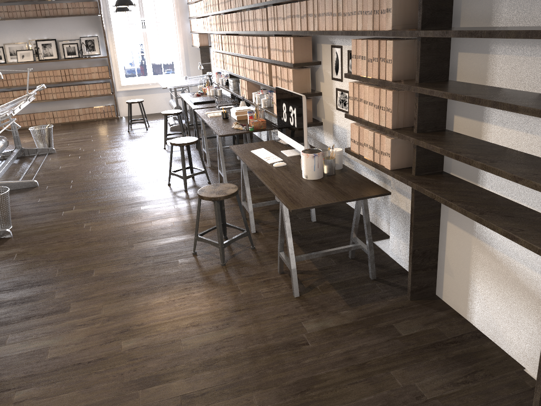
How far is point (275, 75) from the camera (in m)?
4.73
